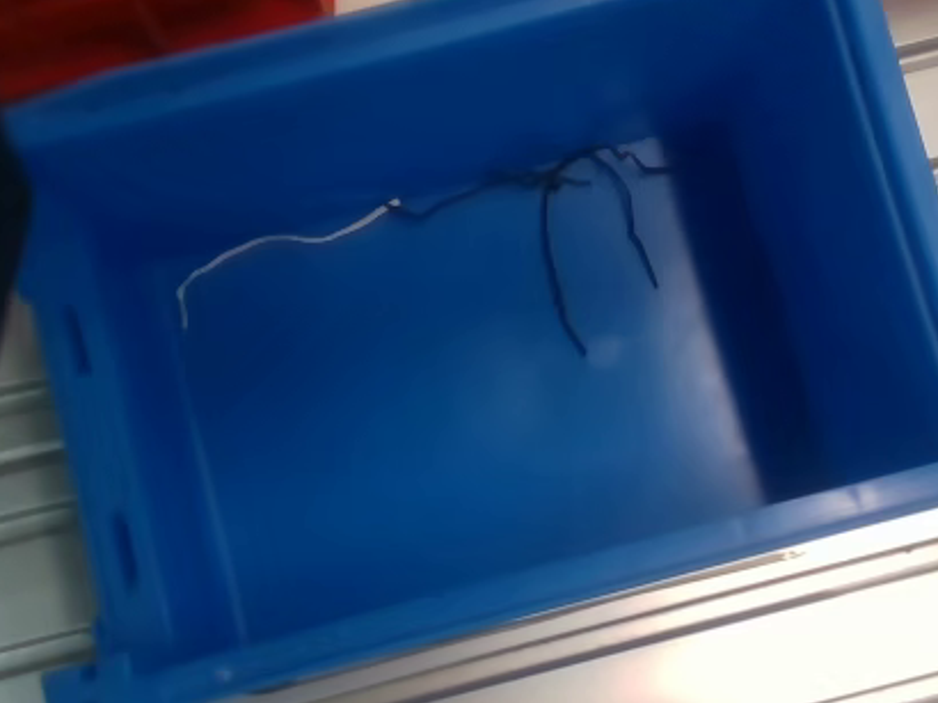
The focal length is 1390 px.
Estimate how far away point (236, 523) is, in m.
0.44
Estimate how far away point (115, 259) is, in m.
0.41
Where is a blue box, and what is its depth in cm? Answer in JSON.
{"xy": [545, 390], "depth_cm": 44.5}
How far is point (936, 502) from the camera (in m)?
0.32
